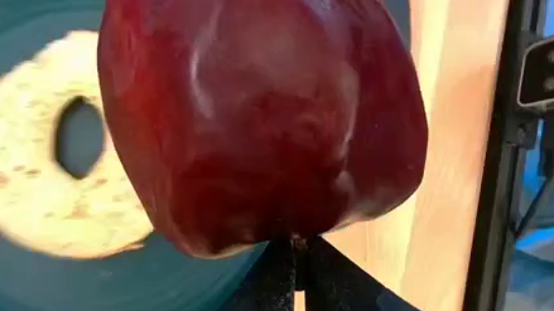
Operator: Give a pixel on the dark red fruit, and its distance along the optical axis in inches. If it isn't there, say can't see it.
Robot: (260,100), 3 in
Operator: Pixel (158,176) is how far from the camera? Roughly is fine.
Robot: 3 in
